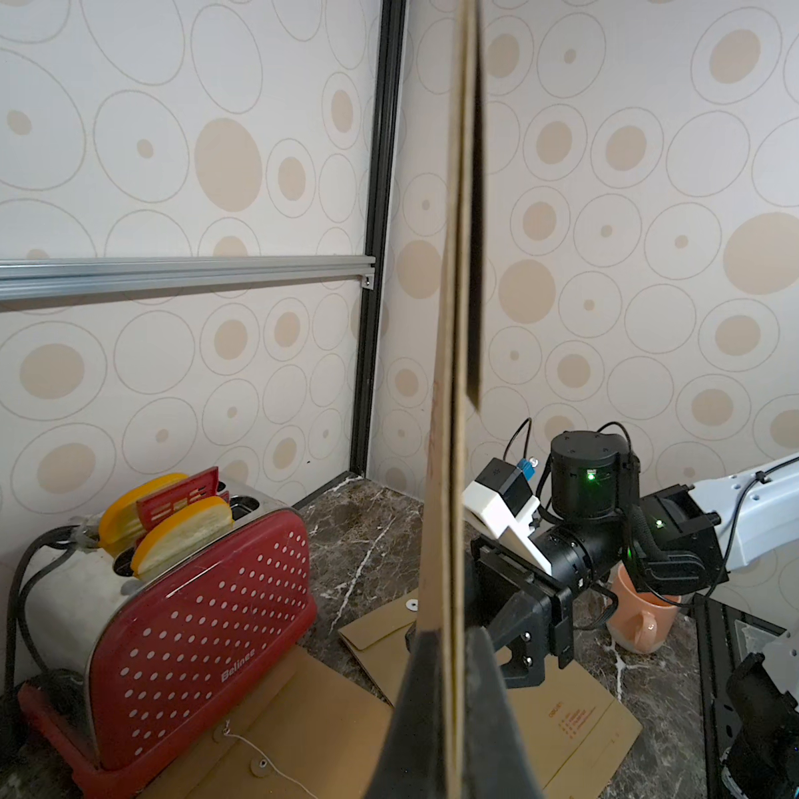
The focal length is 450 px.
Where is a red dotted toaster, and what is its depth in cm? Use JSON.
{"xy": [172, 642], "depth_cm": 41.8}
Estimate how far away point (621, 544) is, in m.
0.390
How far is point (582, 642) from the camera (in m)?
0.664
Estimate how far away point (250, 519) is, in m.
0.500
